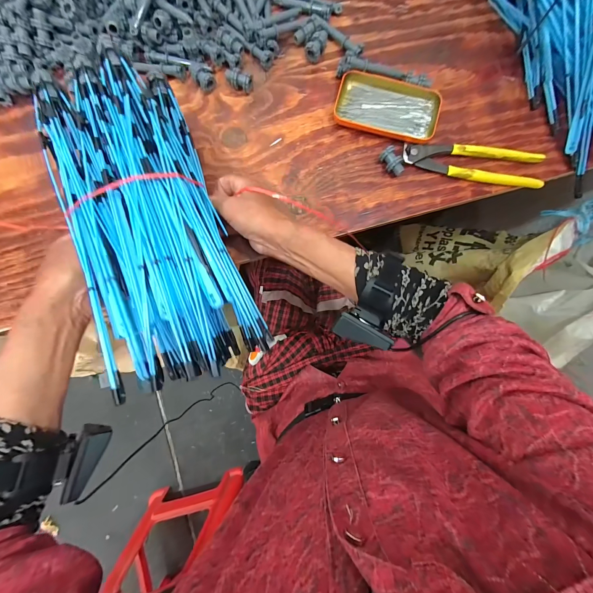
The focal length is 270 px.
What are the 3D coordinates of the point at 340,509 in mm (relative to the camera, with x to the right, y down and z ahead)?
(29, 138, 175)

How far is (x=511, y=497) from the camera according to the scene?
152 millimetres

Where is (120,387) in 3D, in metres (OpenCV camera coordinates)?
(-0.176, 0.091, 0.272)

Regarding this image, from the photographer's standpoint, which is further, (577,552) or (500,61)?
(500,61)

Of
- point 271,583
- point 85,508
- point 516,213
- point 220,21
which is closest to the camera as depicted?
point 271,583

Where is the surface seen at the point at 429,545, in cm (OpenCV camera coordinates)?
(7.2, 13.5, 14.5)

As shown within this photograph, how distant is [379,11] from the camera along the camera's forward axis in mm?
414

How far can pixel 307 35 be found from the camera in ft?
1.287

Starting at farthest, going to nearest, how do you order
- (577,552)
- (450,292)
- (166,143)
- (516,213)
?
(516,213) → (166,143) → (450,292) → (577,552)

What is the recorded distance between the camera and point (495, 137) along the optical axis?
1.313 ft

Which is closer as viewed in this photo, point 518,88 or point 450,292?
point 450,292

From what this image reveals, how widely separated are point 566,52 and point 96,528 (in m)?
1.977

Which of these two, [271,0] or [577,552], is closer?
[577,552]

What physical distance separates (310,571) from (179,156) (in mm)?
406

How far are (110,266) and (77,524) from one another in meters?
1.525

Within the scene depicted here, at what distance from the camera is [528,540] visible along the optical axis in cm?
13.5

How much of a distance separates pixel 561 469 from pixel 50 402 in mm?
414

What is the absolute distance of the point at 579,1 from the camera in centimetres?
33.7

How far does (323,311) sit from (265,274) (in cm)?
15.4

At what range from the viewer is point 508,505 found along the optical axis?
149 mm

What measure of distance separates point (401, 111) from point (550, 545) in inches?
18.83

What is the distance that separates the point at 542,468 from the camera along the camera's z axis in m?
0.156

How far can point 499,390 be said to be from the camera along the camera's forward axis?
0.632ft
